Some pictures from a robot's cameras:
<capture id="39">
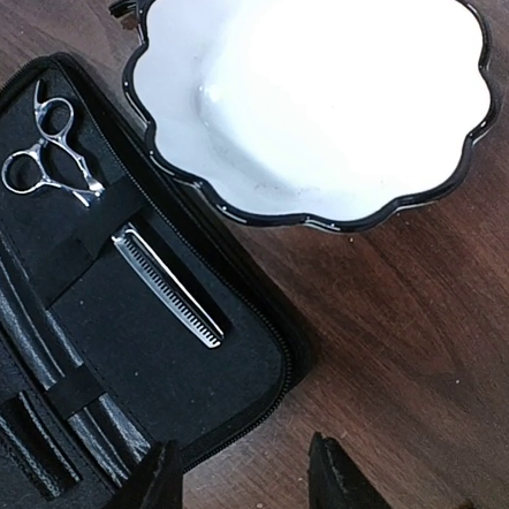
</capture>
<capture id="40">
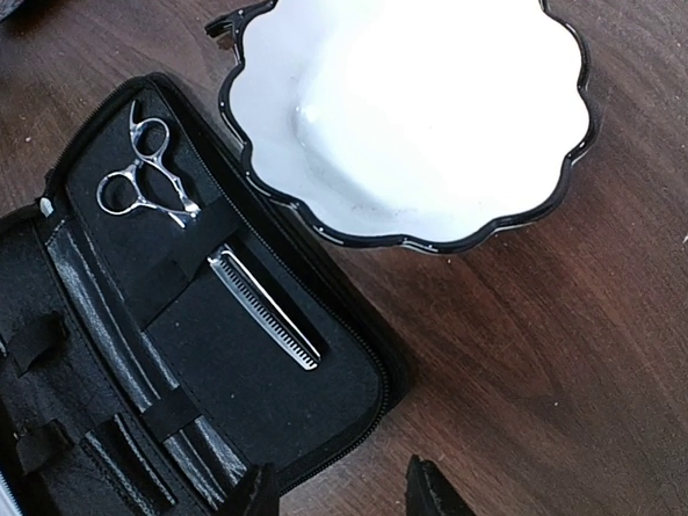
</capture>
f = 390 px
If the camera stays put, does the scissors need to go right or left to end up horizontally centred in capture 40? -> right
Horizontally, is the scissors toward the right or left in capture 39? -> left
